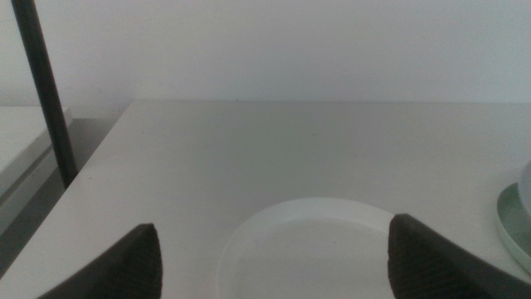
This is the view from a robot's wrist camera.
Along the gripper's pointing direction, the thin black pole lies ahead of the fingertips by 29.3 centimeters.
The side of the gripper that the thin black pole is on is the left.
